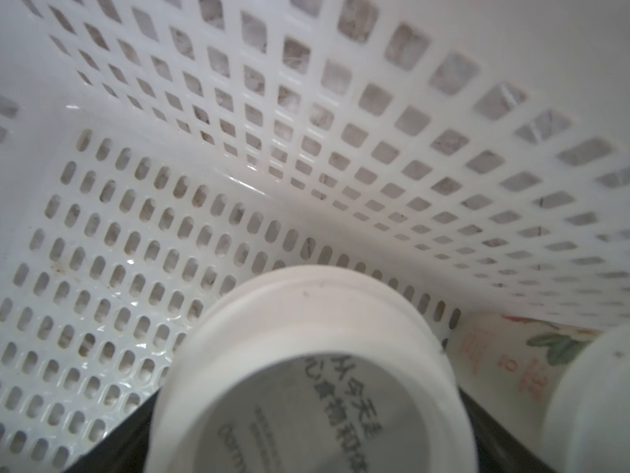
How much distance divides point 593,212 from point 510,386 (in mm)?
65

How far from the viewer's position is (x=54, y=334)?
0.390 ft

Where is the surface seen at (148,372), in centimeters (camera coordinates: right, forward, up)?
(-7.9, 12.3, -6.0)

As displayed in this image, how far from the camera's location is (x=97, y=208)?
0.399 ft

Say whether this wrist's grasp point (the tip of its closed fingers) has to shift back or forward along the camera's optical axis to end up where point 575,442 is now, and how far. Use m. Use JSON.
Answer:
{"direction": "back", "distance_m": 0.024}

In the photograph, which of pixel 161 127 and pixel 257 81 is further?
pixel 161 127

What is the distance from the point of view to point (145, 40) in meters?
0.077

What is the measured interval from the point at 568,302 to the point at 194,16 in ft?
0.539

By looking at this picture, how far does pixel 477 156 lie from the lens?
0.068 m

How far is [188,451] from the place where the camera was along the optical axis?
61 millimetres

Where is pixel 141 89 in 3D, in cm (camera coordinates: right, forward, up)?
(-6.6, 9.8, 5.2)

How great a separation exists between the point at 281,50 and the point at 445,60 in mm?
36

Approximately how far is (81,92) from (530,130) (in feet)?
0.545

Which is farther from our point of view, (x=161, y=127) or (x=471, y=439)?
(x=161, y=127)

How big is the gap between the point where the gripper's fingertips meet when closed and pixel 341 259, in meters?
0.056

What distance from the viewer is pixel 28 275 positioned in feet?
0.393

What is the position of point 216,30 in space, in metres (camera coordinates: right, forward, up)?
(-0.024, 0.064, 0.047)

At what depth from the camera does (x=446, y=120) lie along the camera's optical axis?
0.203 ft

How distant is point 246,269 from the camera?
0.127 metres

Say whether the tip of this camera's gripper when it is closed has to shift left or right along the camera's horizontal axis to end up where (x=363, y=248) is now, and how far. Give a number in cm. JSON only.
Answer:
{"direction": "right", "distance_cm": 2.5}

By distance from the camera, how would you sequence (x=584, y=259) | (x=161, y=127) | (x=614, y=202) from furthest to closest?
(x=161, y=127) > (x=584, y=259) > (x=614, y=202)

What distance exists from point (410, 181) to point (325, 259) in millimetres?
59

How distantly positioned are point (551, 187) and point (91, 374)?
0.608 feet

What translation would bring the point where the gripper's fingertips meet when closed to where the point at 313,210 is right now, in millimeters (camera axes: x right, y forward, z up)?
(0, 34, 62)

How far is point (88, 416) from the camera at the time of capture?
120 millimetres

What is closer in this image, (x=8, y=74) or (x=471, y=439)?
(x=471, y=439)

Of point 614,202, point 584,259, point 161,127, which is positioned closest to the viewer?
point 614,202
